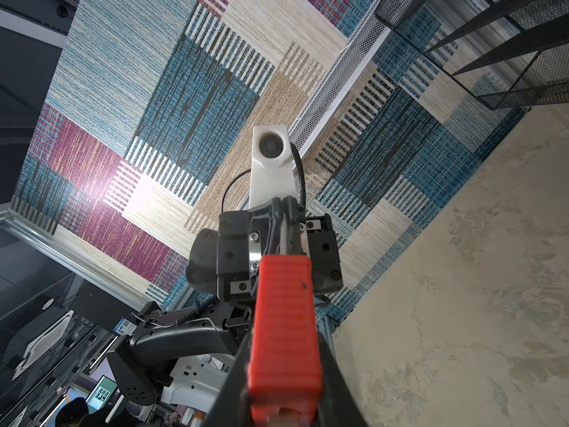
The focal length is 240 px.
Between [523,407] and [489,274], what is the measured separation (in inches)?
6.83

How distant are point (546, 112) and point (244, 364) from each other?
0.70m

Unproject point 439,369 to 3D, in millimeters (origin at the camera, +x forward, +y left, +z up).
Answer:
(380, -243, -230)

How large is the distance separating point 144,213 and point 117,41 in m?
0.39

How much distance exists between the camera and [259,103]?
0.58 metres

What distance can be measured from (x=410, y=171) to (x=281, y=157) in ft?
1.75

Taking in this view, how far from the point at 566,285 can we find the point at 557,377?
10.7cm

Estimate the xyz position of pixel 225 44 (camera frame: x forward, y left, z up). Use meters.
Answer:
(0.548, 0.136, 0.365)

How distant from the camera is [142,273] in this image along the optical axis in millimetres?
718

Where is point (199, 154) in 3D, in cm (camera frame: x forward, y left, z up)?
(61.9, 22.0, 14.4)

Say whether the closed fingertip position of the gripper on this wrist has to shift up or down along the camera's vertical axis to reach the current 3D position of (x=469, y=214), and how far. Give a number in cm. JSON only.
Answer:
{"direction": "up", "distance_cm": 4.8}

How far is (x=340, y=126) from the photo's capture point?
595 mm

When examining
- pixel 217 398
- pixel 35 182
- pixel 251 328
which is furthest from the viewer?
pixel 35 182

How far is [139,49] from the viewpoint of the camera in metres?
0.55

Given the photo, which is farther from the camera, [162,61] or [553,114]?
[162,61]

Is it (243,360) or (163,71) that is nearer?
(243,360)

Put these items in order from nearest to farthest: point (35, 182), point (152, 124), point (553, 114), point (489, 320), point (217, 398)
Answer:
point (217, 398) < point (489, 320) < point (553, 114) < point (152, 124) < point (35, 182)

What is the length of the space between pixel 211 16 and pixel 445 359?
2.527 feet

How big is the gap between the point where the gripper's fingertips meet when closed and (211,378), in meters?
0.40

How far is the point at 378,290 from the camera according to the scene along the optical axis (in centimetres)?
60.4

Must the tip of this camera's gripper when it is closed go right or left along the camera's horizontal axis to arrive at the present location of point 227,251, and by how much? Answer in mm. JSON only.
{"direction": "left", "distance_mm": 47}

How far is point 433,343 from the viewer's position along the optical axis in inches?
16.19

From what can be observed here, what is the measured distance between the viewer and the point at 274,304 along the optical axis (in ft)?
0.26

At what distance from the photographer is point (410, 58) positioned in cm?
55.0

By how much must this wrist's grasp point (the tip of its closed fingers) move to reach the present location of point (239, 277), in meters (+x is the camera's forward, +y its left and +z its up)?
(0.106, 0.036, -0.001)

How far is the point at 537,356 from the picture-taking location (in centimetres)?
29.2

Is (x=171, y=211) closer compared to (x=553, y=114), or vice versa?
(x=553, y=114)
